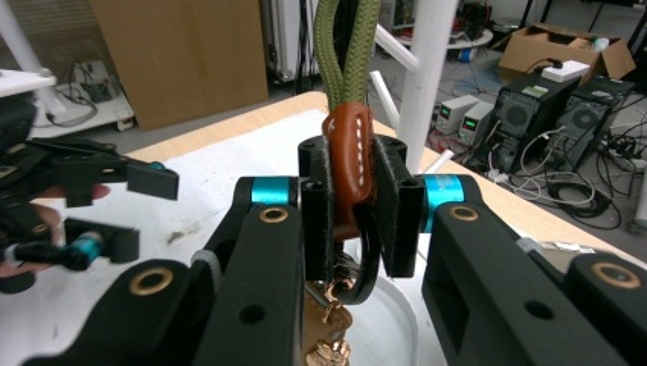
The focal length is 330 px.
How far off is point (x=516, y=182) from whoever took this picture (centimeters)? About 142.4 cm.
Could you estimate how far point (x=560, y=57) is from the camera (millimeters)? About 1990 mm.
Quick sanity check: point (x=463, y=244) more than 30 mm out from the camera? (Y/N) Y.
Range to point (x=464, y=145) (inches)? About 64.2 in.
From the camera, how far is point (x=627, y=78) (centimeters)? About 203.4 cm.
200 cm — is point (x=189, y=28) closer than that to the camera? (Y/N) Y.
